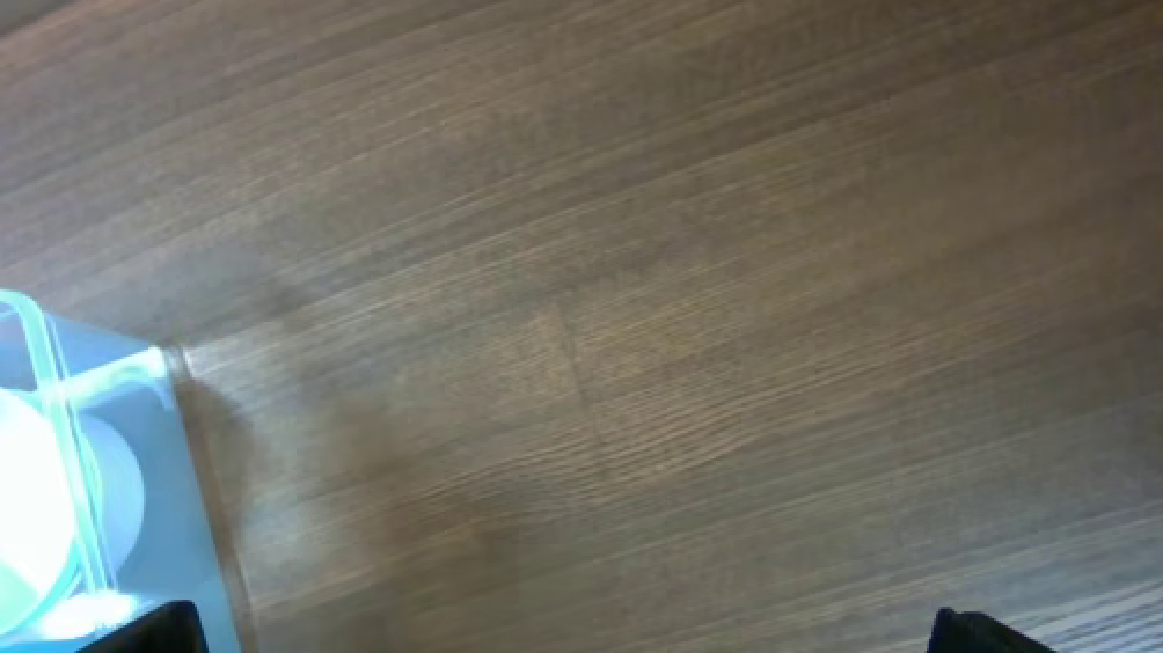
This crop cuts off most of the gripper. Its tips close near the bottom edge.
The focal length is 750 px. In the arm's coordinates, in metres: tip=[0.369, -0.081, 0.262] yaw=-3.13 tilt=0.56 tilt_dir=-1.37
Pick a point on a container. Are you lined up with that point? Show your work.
Container: pixel (28, 515)
Going straight down, the gripper lands at: (654, 502)
Error right in the picture: about -0.327 m
Error up in the picture: about -0.011 m
Picture right, in the arm's axes = (cos(yaw), sin(yaw)) = (cos(-3.13), sin(-3.13)) = (-1.000, -0.012)
Picture up, in the arm's axes = (-sin(yaw), cos(yaw)) = (0.012, -1.000)
Move = error right * picture right + error up * picture up = -0.327 * (-1.000, -0.012) + (-0.011) * (0.012, -1.000) = (0.327, 0.015) m
Goal = tip + move = (0.369, -0.081) + (0.327, 0.015) = (0.696, -0.066) m
Length of the move = sqrt(0.327^2 + 0.015^2) = 0.327 m
Lined up (within 0.02 m)? 0.327 >= 0.02, so no
